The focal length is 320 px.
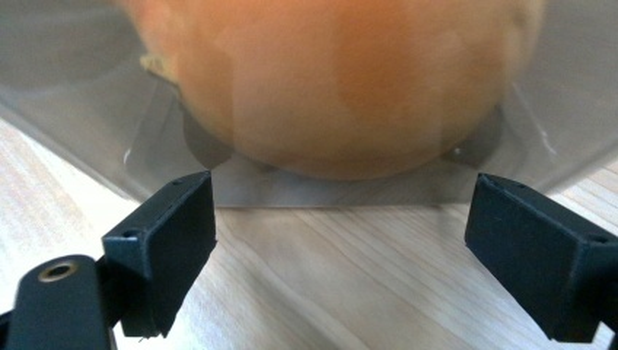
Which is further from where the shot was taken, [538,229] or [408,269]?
[408,269]

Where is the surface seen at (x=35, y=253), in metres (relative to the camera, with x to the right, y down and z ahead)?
(-0.110, 0.032, 0.127)

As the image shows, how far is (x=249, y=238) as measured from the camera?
126mm

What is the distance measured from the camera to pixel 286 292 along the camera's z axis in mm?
114

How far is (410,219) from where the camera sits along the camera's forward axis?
12.7 centimetres

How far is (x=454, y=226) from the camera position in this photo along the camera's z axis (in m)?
0.125

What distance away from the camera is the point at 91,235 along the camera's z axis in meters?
0.130

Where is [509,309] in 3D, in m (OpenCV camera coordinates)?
(0.069, 0.046, 0.108)

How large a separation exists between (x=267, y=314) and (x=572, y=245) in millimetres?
90

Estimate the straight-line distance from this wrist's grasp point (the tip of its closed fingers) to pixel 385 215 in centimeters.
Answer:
2.9

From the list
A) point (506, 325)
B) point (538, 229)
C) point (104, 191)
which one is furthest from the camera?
point (104, 191)

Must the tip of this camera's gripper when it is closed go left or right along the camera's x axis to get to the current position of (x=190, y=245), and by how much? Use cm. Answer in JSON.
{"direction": "left", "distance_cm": 3.7}

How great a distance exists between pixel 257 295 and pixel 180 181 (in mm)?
54

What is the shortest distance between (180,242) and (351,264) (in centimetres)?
6.9

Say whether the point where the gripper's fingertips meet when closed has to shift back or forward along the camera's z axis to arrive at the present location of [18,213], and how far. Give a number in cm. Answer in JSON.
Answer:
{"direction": "forward", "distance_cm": 2.5}

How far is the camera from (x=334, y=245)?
4.83 inches

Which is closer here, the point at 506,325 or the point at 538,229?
the point at 538,229

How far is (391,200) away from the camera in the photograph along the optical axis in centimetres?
12.9

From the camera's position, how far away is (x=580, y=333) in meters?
0.060

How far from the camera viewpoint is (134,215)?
0.066 meters

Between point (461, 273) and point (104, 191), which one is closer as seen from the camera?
point (461, 273)

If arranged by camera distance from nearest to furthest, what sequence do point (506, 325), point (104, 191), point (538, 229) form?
1. point (538, 229)
2. point (506, 325)
3. point (104, 191)

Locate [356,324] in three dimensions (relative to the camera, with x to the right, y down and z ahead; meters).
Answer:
(0.016, 0.051, 0.108)

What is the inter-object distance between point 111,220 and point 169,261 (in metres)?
0.086

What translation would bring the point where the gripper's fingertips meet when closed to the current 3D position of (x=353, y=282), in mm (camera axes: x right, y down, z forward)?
(8, 33, 3)

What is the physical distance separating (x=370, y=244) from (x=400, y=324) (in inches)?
1.16

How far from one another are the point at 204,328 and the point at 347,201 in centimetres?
7.1
